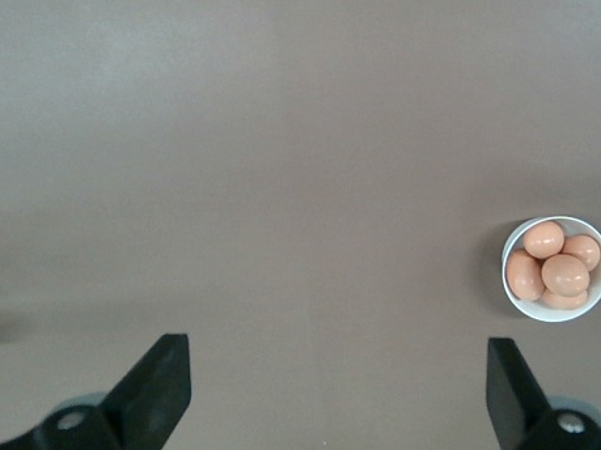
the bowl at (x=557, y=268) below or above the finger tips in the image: above
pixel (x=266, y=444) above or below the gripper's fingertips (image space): below
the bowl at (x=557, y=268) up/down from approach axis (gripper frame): down by 8.8 cm
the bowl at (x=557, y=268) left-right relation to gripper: right
